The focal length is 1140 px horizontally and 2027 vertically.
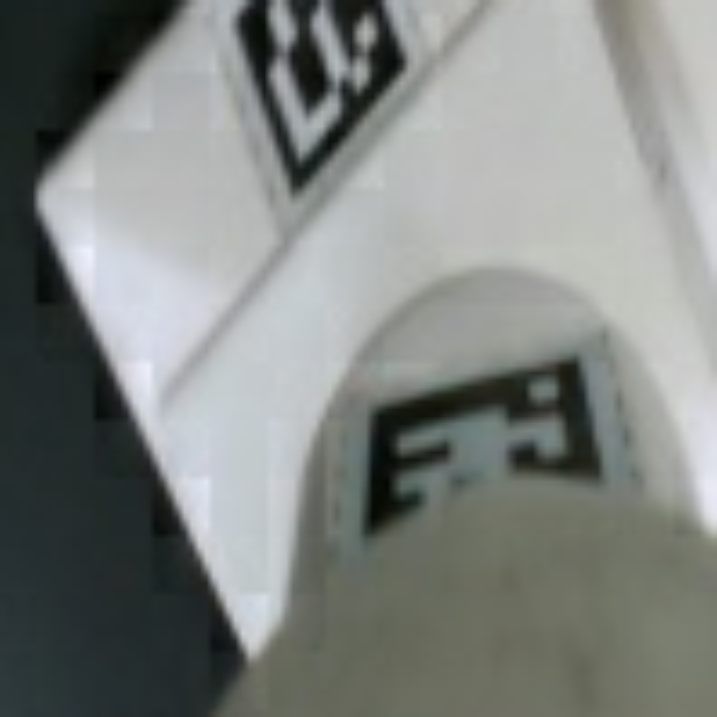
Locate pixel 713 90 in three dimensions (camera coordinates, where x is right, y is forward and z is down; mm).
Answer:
(53, 169, -23)

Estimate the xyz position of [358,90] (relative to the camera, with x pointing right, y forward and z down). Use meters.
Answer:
(0.000, 0.171, -0.022)

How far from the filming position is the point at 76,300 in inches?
7.61

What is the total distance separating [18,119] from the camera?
0.188 metres

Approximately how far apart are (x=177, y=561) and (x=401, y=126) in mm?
86

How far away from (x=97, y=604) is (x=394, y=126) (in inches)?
3.65

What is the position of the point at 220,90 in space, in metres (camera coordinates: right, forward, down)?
(-0.021, 0.177, -0.023)

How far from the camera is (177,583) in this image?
0.662 feet

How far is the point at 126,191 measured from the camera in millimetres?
178

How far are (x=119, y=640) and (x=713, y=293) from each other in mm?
108

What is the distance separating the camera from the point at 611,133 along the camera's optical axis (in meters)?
0.134

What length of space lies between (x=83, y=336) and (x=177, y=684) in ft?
0.125

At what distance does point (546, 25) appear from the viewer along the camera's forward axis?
0.131 m

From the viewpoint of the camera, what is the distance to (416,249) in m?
0.133

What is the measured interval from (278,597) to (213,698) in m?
0.072

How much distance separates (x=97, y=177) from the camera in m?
0.180

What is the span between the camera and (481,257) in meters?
0.134

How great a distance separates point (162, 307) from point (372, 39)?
0.130ft
